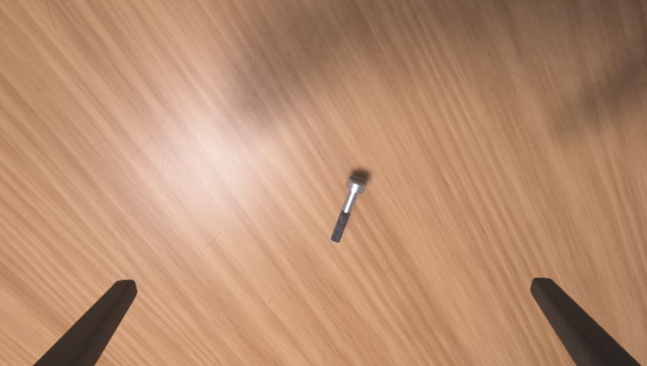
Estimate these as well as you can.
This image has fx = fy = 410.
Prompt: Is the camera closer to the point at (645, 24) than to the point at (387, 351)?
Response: yes

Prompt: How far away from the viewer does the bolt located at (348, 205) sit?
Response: Around 6.1 inches.

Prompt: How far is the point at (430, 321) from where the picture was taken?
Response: Approximately 7.3 inches.

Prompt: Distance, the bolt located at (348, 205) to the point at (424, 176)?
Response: They're about 1.2 inches apart.

